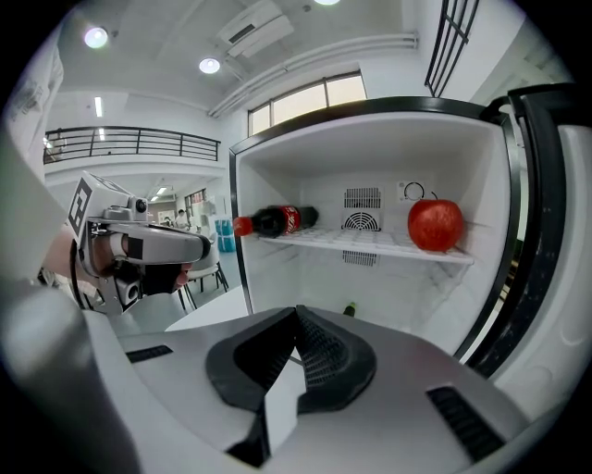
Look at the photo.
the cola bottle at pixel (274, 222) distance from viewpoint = 24.2 centimetres
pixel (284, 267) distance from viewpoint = 36.5 centimetres
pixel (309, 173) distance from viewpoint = 32.8 centimetres
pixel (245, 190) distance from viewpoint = 24.2 centimetres
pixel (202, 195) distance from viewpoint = 455.1 centimetres
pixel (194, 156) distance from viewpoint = 337.9 centimetres
